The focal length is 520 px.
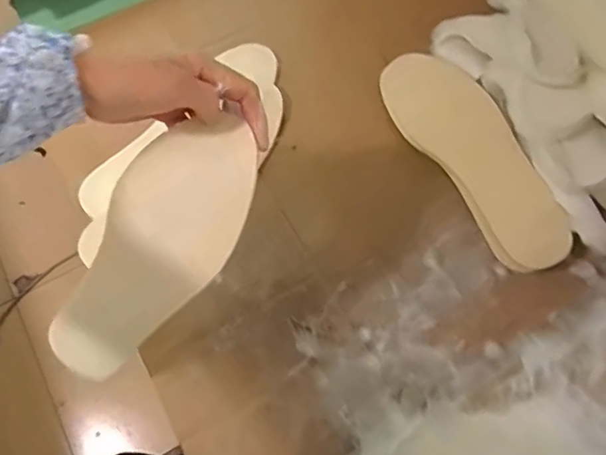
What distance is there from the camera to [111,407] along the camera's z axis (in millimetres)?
1169

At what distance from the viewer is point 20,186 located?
1.36 metres

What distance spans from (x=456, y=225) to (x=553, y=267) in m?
0.10

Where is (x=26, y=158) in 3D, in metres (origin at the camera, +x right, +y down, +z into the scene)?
(-0.729, -0.182, 1.382)

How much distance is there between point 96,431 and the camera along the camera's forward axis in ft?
3.79

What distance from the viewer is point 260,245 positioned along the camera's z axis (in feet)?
1.75

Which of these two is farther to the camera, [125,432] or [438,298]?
[125,432]

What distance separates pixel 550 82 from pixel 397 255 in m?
0.21

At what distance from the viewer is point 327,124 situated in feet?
1.97

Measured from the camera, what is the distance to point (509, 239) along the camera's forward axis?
51.6cm

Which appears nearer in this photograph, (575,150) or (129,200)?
(129,200)

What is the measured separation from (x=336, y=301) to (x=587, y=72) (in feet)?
1.05

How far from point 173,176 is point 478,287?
311mm

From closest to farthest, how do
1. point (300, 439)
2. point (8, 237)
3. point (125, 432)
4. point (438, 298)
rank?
point (300, 439) < point (438, 298) < point (125, 432) < point (8, 237)

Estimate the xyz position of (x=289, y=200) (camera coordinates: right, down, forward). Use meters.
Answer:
(-0.014, -0.028, 0.552)

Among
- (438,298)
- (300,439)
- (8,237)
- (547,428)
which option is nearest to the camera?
(547,428)

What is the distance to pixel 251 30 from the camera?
0.64 meters

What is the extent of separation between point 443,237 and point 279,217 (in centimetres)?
16.9

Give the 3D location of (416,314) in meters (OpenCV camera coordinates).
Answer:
(0.110, 0.083, 0.503)

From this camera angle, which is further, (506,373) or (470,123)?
(470,123)

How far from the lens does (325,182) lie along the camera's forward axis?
1.847 ft

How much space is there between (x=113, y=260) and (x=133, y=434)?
0.90 m

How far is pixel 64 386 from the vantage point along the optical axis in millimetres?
1145
